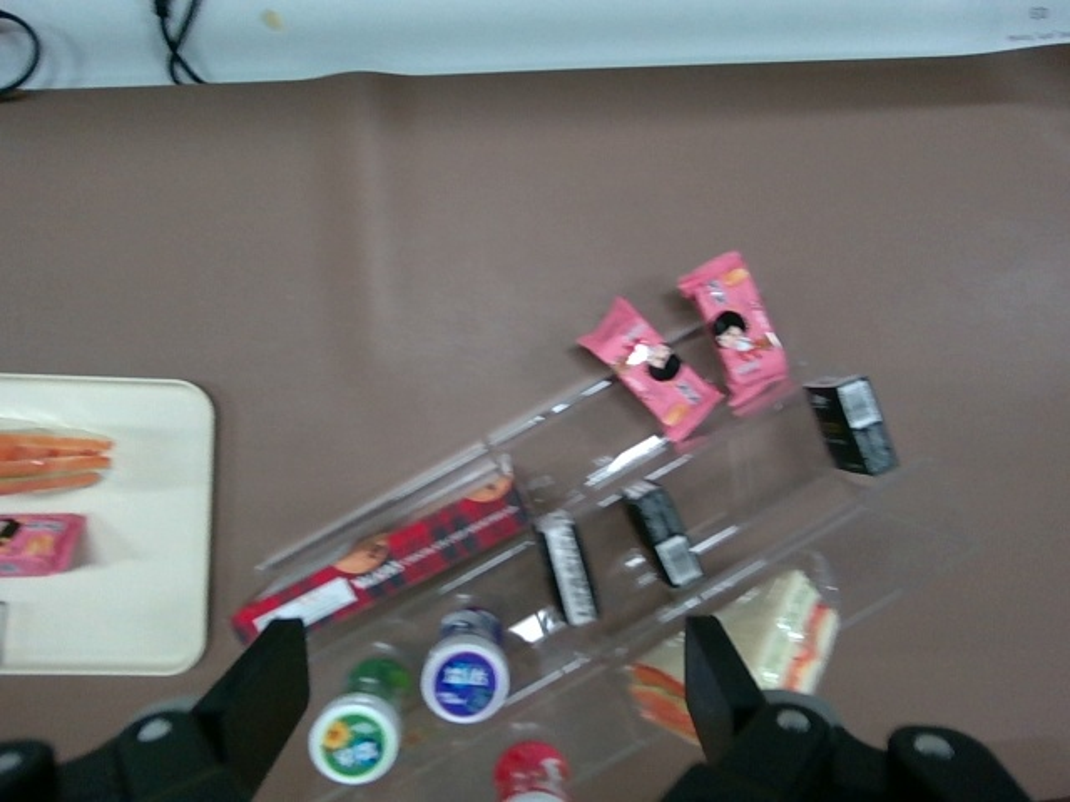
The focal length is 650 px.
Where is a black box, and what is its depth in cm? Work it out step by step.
Pixel: (845, 405)
Edges: (834, 378), (871, 475)
Apparent span = √((871 - 834)² + (475 - 378)²) = 104 px
Actual span ≈ 7.7 cm
Depth = focal length × actual span / apparent span = 650 × 7.7 / 104 = 48.1 cm
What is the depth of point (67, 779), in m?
0.10
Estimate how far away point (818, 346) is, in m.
0.61
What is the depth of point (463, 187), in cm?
59.9
